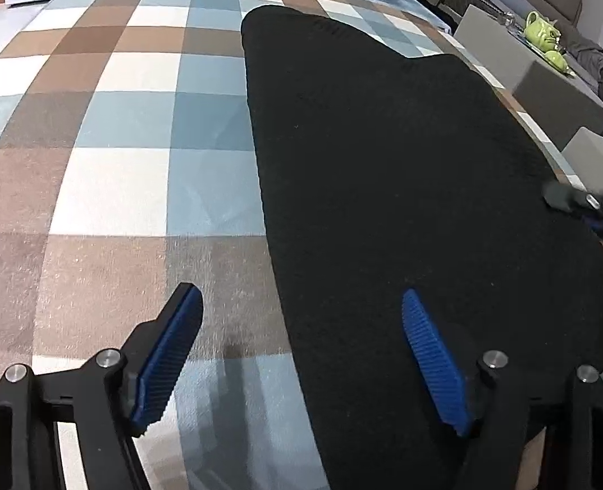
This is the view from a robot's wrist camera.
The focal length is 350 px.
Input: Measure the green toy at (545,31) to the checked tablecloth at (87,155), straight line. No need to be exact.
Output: ~125 centimeters
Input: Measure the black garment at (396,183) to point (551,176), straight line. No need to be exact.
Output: ~18 centimeters
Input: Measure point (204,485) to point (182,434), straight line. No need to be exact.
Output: ~3 centimeters
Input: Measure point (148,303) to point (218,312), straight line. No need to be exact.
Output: ~4 centimeters
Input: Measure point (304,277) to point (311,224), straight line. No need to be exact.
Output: ~4 centimeters
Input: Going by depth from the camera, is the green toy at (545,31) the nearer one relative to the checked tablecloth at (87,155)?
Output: no
